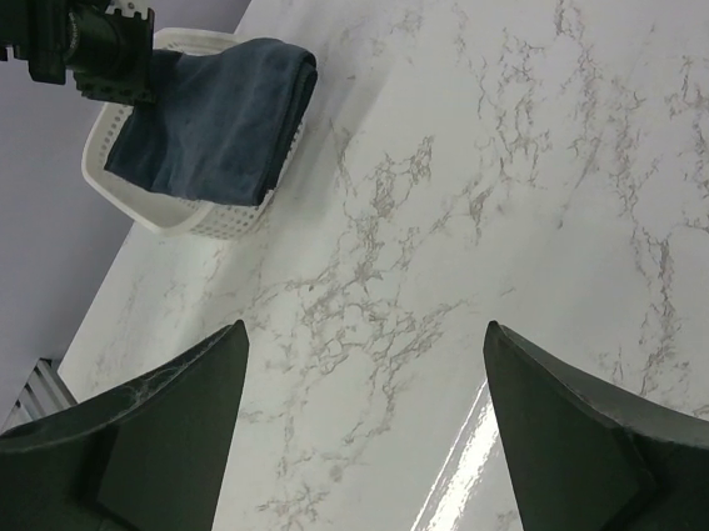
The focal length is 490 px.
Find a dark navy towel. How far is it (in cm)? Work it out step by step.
Location: (213, 143)
Edge pixels: (181, 198), (242, 43)
Size in pixels = sqrt((242 - 181)**2 + (198 - 43)**2) = 167 px
Actual size ~ 17.6 cm
Depth = focal length * actual size / size in pixels = 490 * 17.6 / 167 = 51.6 cm
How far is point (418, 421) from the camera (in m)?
0.393
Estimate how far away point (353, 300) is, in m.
0.464
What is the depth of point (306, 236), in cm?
52.3
